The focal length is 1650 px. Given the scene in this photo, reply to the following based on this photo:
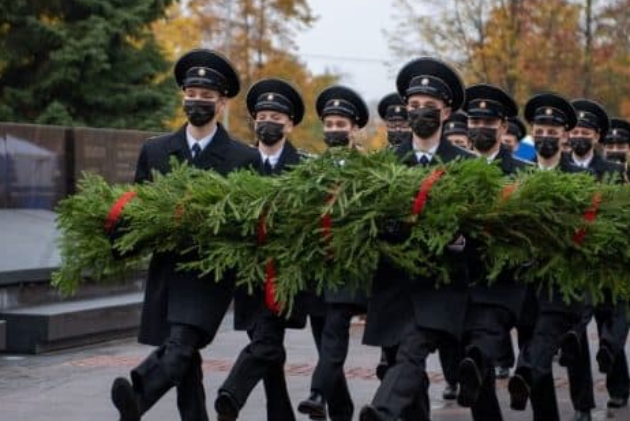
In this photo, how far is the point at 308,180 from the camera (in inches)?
310

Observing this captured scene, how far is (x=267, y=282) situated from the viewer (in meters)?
8.03

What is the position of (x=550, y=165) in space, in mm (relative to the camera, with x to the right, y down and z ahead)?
(1611, -308, 11341)

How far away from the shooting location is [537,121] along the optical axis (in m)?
11.3

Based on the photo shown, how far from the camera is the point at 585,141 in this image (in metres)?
12.5

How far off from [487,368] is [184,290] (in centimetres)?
168

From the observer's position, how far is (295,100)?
9741 mm

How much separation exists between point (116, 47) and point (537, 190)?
26585 millimetres

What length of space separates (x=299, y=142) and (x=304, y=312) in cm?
4346

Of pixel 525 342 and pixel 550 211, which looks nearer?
pixel 550 211

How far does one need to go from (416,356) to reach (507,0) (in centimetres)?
4030

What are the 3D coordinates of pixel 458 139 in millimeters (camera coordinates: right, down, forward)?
(1164, -574, 13390)

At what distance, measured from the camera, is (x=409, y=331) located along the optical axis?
7928 mm

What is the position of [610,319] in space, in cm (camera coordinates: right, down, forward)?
(214, 79, 1203)

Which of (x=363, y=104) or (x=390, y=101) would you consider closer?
(x=363, y=104)

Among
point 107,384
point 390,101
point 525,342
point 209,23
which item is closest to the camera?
point 525,342

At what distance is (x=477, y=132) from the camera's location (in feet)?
33.9

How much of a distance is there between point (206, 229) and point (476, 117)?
9.51 ft

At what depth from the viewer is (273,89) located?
9787 millimetres

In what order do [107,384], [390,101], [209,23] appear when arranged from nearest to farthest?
[107,384], [390,101], [209,23]

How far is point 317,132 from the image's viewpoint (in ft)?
181

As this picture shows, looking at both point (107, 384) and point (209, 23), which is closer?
point (107, 384)

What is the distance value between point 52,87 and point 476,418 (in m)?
25.2
